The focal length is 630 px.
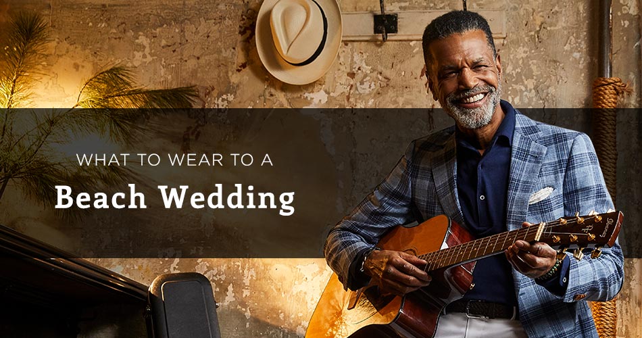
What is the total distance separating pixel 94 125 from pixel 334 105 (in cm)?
115

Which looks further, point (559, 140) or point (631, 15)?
point (631, 15)

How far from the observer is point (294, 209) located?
2.92 meters

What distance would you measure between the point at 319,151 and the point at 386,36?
608mm

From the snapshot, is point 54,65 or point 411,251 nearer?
point 411,251

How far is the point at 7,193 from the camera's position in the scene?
3002 mm

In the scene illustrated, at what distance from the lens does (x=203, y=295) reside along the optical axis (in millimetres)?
2162

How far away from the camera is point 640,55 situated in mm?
2770

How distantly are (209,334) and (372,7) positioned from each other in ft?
5.41

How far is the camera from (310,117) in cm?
294

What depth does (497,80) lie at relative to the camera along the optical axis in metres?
1.71

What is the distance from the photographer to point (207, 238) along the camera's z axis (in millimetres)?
2953

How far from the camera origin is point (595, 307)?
8.38 feet

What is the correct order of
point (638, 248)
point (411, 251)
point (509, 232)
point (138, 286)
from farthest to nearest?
point (638, 248), point (138, 286), point (411, 251), point (509, 232)

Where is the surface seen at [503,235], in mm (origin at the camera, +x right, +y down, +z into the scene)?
(420, 153, 1447)

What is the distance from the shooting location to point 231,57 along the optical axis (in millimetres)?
2986

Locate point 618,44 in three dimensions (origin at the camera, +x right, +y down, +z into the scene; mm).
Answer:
(1315, -549, 2785)

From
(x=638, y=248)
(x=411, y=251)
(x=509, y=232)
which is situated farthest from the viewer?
(x=638, y=248)

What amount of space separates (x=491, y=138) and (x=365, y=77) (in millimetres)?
1253

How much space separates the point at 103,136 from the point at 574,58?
2.21 meters

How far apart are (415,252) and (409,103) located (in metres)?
1.22

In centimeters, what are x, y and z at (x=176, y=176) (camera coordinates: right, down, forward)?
(-69, 3, 298)

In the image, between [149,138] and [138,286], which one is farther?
[149,138]
